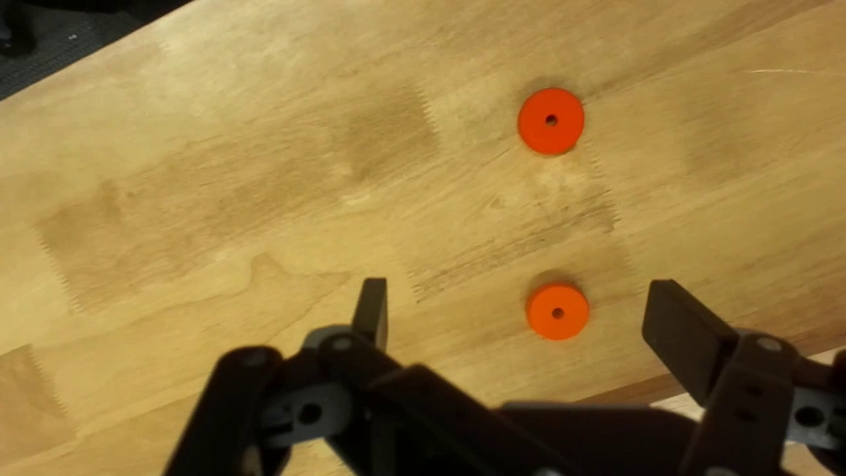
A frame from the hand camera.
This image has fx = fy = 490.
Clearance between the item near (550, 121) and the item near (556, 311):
76 millimeters
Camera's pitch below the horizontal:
78 degrees
